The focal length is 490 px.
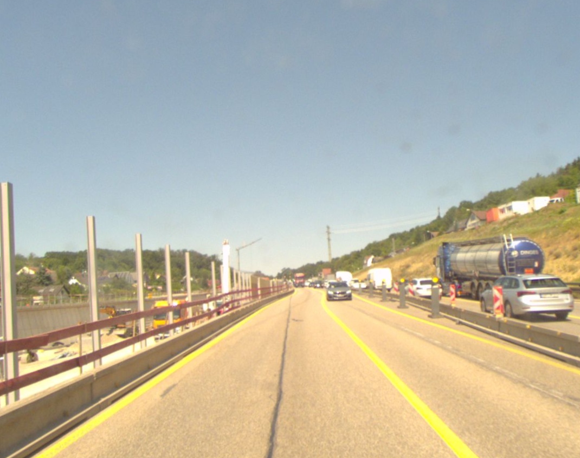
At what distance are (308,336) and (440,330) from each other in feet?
13.0

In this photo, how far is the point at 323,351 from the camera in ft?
36.8

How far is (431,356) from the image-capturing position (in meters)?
9.89

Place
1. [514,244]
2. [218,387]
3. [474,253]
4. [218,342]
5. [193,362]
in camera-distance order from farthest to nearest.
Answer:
[474,253]
[514,244]
[218,342]
[193,362]
[218,387]

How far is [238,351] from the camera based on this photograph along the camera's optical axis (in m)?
11.8

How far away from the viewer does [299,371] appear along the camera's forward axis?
8959 millimetres

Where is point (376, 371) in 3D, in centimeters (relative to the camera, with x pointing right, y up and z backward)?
(155, -257, -860)

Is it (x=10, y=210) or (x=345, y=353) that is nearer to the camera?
(x=345, y=353)

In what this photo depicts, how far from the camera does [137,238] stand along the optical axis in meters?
21.6

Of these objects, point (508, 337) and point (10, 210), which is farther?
point (10, 210)

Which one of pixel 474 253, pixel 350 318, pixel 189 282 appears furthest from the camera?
pixel 189 282

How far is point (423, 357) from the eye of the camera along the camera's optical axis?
32.0 ft

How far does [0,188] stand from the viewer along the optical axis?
11705 millimetres

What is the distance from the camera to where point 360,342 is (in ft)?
40.7

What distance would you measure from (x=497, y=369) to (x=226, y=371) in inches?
194

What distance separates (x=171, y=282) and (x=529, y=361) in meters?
20.5

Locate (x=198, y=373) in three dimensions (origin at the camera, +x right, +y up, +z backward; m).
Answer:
(-1.75, -2.77, -9.19)

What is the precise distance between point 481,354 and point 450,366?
1.52 metres

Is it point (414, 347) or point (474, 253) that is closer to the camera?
point (414, 347)

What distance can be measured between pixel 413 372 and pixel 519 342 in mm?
3274

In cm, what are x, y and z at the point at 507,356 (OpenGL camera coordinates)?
(432, -255, -951)

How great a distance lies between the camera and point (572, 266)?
118 ft

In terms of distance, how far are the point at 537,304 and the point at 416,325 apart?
3.80 metres
